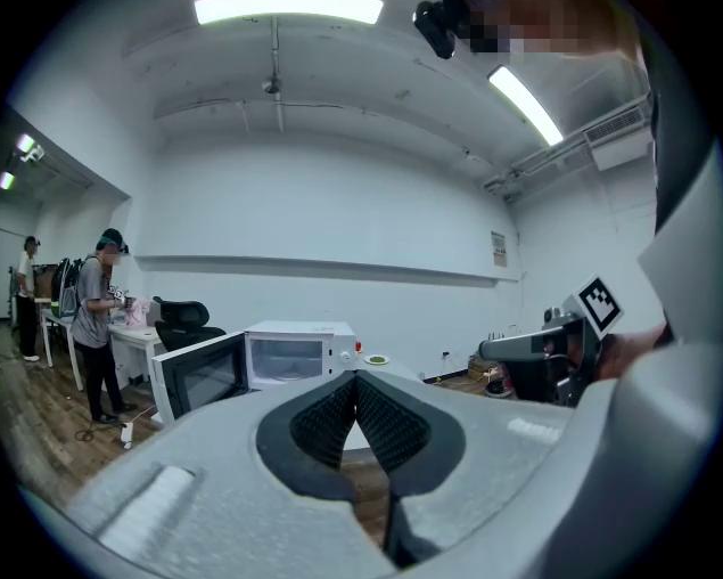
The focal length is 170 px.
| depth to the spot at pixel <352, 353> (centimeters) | 63 |
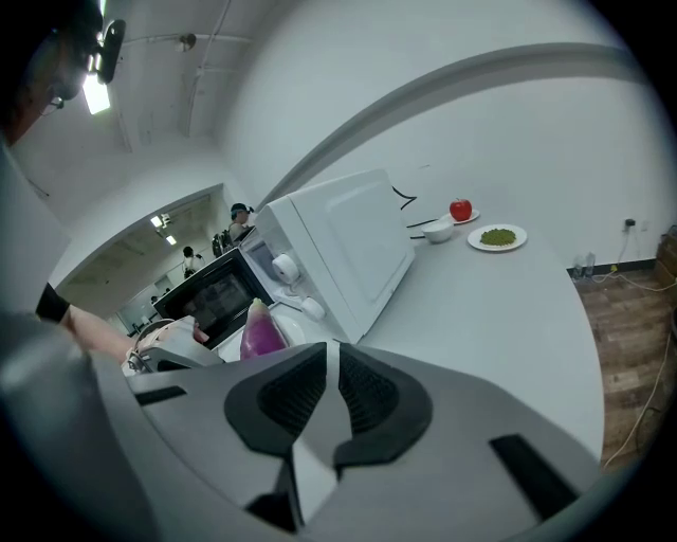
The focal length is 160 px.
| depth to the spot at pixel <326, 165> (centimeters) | 138 |
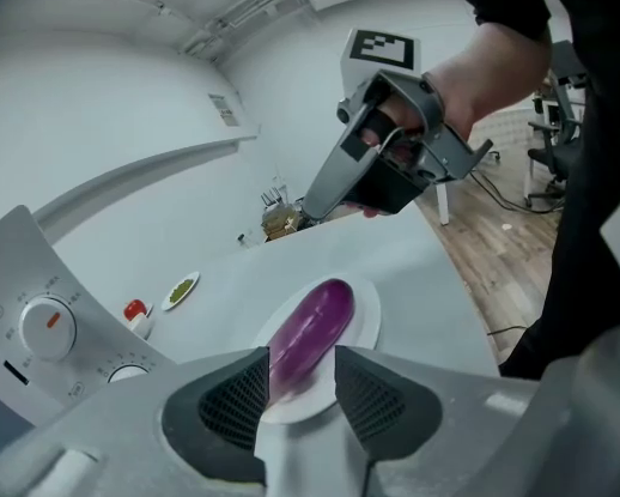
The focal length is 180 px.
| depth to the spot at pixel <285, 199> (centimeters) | 321 |
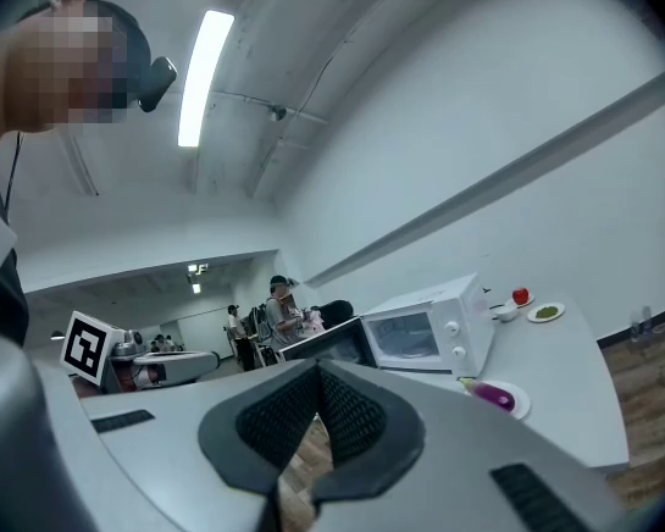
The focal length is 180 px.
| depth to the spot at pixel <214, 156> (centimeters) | 204 |
